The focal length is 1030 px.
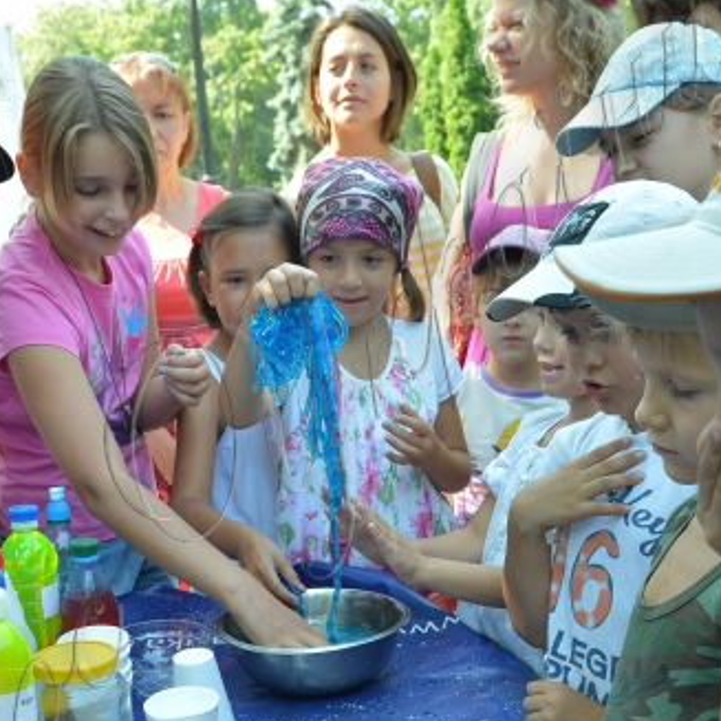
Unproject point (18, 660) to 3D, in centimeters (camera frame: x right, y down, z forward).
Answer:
(-64, 57, 184)

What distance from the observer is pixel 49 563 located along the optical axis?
237 centimetres

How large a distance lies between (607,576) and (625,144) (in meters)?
1.20

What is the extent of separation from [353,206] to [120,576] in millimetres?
1395

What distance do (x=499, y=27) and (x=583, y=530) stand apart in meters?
1.83

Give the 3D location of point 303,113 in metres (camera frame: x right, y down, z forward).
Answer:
(-0.28, -1.13, 4.94)

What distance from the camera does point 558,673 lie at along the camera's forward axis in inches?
94.9

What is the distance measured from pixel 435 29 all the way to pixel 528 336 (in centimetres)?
144

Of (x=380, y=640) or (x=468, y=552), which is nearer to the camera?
(x=380, y=640)

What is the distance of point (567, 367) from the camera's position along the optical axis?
2602 mm

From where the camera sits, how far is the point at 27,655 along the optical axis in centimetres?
186

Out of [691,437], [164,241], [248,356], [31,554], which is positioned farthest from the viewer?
[164,241]

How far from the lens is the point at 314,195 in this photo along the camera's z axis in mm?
3454

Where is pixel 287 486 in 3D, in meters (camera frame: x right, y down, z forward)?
(-0.24, 0.41, 3.33)

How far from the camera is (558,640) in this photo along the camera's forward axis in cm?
245

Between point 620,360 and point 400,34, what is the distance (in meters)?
2.54

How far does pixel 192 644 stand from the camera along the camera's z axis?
2613 millimetres

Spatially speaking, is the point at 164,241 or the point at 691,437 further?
the point at 164,241

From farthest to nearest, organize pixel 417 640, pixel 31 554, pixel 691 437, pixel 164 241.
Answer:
pixel 164 241 → pixel 417 640 → pixel 31 554 → pixel 691 437

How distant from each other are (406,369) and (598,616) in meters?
1.31

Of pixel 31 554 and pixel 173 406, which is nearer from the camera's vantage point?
pixel 31 554

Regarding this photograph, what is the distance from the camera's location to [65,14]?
475 centimetres

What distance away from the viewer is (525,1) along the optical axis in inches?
142
